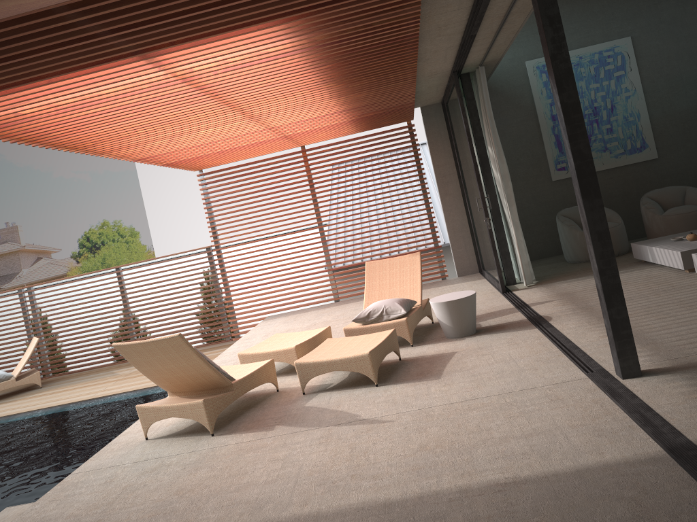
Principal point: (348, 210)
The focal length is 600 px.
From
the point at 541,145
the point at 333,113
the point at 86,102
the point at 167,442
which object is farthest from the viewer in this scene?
the point at 541,145

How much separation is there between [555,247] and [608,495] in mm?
7878

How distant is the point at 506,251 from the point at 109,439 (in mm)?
5308

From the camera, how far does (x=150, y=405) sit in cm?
475

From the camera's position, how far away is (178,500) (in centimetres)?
349

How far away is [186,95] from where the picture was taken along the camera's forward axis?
542cm

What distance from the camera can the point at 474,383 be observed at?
444cm

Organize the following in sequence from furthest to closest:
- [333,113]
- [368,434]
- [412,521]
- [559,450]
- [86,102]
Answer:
[333,113] > [86,102] > [368,434] > [559,450] > [412,521]

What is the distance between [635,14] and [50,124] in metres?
8.99

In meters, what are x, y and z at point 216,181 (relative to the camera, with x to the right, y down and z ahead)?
(-2.34, -0.51, 10.67)

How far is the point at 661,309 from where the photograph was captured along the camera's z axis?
5244 mm

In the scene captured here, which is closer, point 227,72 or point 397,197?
point 227,72

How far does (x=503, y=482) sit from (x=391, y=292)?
4001mm

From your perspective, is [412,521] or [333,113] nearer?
[412,521]

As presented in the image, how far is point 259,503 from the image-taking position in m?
3.22

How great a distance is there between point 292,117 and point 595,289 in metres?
4.12

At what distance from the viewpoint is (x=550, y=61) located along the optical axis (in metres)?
3.81

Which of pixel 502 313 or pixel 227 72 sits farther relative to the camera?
pixel 502 313

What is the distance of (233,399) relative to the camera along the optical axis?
482 cm

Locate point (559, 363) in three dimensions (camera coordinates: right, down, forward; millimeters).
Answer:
(1559, 1133, 4436)

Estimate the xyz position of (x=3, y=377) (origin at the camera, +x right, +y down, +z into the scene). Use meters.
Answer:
(-5.68, 2.76, 9.91)

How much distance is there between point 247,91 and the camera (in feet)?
18.8

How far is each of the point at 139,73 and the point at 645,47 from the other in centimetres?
854
